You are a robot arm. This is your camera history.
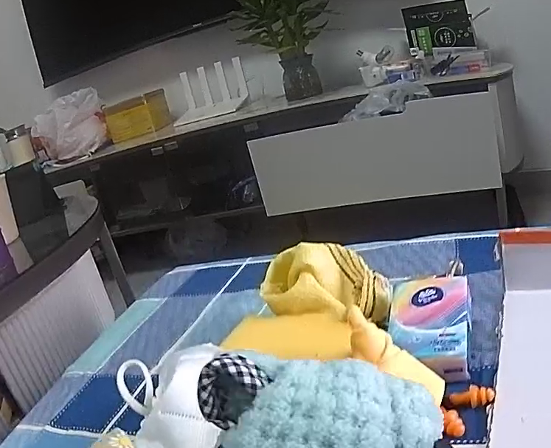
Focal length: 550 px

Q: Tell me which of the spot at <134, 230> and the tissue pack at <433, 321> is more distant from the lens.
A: The spot at <134, 230>.
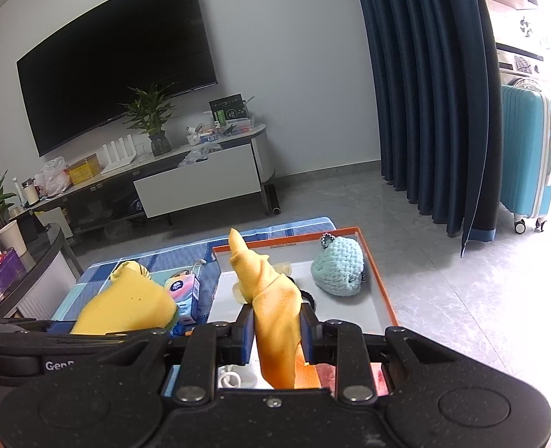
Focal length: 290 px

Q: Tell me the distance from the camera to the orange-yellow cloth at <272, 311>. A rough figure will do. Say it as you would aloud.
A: Thirteen centimetres.
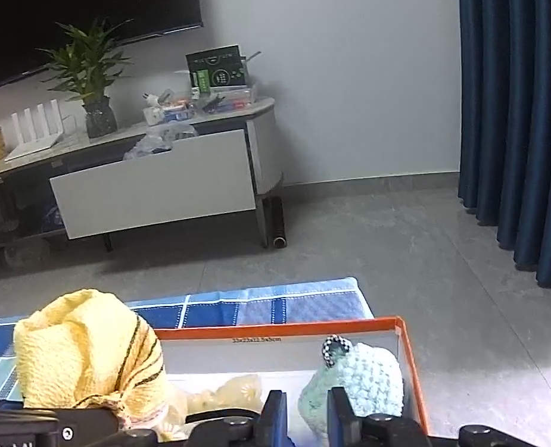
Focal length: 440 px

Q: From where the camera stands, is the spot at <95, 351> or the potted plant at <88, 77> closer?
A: The spot at <95, 351>.
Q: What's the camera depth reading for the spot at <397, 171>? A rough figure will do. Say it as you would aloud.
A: One hundred sixty-eight centimetres.
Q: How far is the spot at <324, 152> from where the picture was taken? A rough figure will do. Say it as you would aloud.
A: One hundred sixty-seven centimetres.
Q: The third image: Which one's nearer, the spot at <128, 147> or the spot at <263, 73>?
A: The spot at <128, 147>.
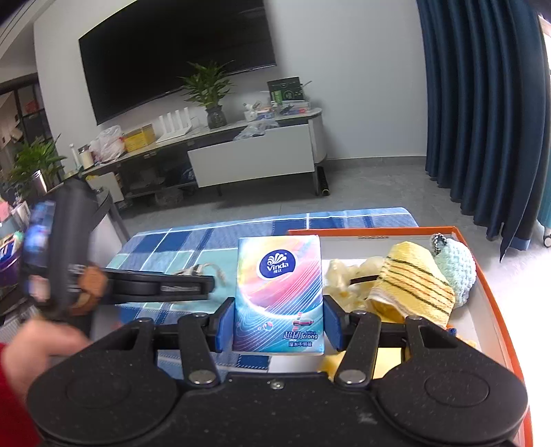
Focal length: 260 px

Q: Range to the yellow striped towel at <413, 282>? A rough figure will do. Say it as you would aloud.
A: Nineteen centimetres.
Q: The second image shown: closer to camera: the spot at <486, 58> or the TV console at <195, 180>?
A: The spot at <486, 58>.
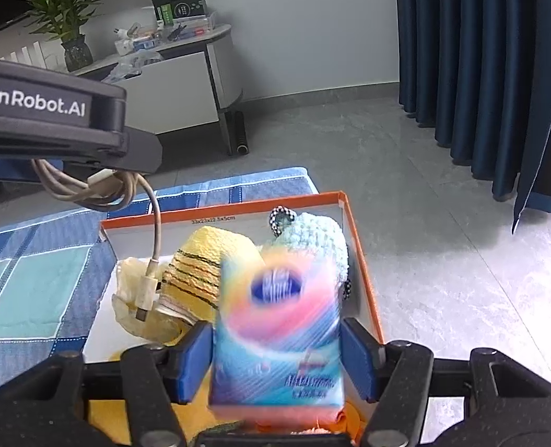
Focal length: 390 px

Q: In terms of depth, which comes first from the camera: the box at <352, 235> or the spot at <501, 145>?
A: The box at <352, 235>.
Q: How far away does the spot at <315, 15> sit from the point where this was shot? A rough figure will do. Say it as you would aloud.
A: One hundred forty-three centimetres.
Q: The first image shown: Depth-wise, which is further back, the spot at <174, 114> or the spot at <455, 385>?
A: The spot at <174, 114>.
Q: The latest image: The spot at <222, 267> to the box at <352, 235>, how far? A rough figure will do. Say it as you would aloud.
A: Sixteen centimetres.
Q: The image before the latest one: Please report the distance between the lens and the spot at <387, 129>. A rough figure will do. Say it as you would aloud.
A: One hundred forty-two centimetres.
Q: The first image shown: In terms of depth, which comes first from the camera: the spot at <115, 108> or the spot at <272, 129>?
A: The spot at <272, 129>.
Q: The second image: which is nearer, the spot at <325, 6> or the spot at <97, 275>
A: The spot at <97, 275>.
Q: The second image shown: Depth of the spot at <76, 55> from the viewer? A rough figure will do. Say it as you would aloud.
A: One hundred twenty-three centimetres.
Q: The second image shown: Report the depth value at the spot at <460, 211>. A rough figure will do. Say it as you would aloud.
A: Ninety-seven centimetres.
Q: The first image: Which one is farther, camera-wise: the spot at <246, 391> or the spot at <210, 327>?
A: The spot at <210, 327>.
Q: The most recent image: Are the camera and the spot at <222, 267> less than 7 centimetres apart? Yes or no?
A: No.
